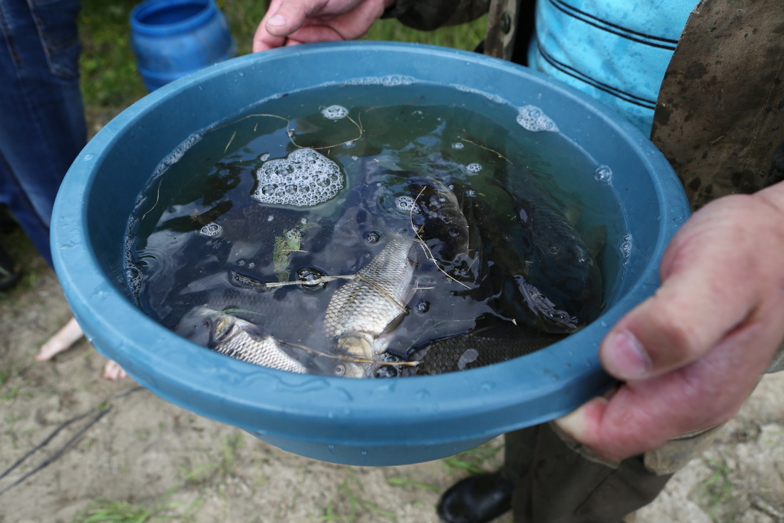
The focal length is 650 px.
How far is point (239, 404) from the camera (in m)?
0.319
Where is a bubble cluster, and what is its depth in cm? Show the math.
Pixel: (298, 179)
Endpoints: (256, 185), (342, 174)
Apparent size = sqrt((342 - 256)^2 + (185 - 174)^2) = 87 px
Real size: about 7.1 cm
Depth = focal length * real size / apparent size = 650 * 7.1 / 87 = 53.0 cm
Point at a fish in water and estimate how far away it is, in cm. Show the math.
Pixel: (472, 350)
Endpoints: (373, 373), (564, 335)
Apparent size = sqrt((564 - 373)^2 + (373 - 335)^2) = 195 px
Real size: about 11.9 cm
Depth = focal length * real size / apparent size = 650 * 11.9 / 195 = 39.7 cm
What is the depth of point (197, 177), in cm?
52.8
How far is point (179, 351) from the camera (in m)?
0.334
